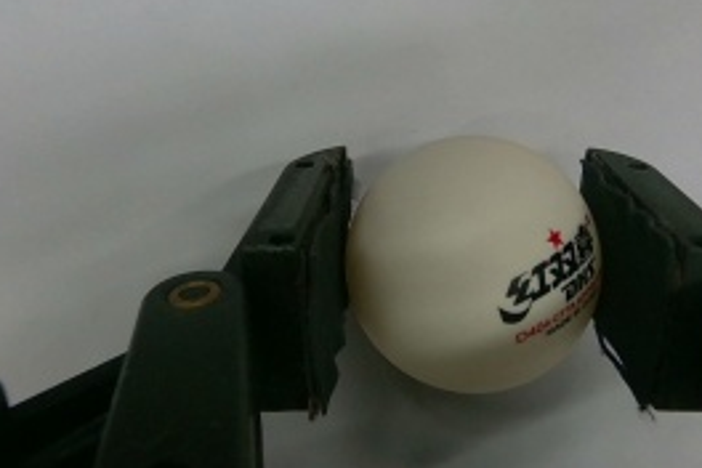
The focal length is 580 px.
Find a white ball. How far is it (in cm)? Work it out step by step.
Location: (471, 251)
Edges: (474, 139), (474, 392)
Size in the image = 392 - 139 = 253 px
True size ≈ 3.6 cm
Distance from the camera = focal length * true size / size in the image = 580 * 3.6 / 253 = 8.3 cm
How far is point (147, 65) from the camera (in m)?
0.122
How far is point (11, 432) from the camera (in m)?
0.059
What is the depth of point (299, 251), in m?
0.070
